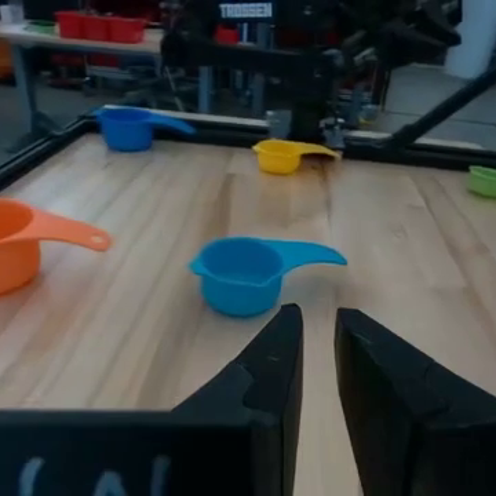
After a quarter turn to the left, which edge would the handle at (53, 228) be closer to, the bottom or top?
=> bottom
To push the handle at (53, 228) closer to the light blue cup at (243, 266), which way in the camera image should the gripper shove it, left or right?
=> right
